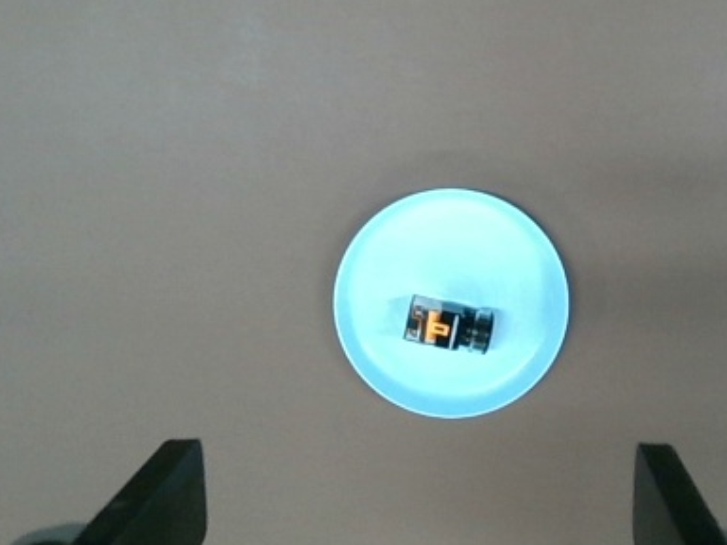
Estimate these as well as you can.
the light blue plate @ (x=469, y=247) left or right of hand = Right.
